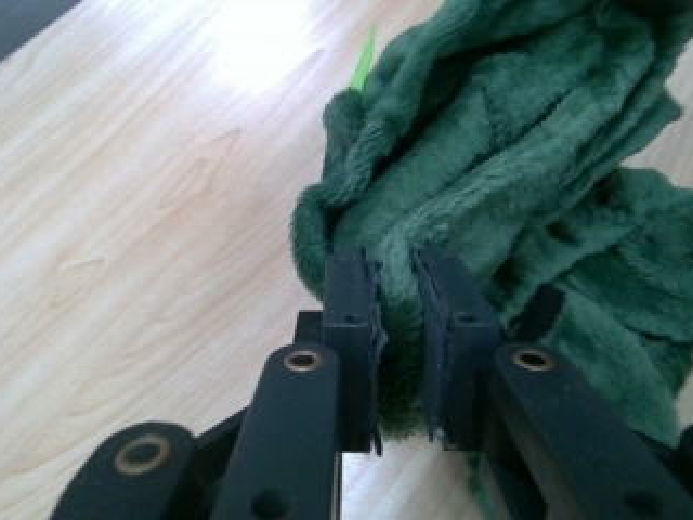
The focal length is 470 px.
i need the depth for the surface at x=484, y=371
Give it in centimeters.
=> 7.6 centimeters
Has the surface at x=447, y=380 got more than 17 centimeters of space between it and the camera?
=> no
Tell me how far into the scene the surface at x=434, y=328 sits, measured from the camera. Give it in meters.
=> 0.081 meters
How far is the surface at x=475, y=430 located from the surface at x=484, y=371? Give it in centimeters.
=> 1.2 centimeters
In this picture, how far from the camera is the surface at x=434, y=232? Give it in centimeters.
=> 9.9 centimeters
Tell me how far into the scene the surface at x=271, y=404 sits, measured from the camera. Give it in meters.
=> 0.062 meters
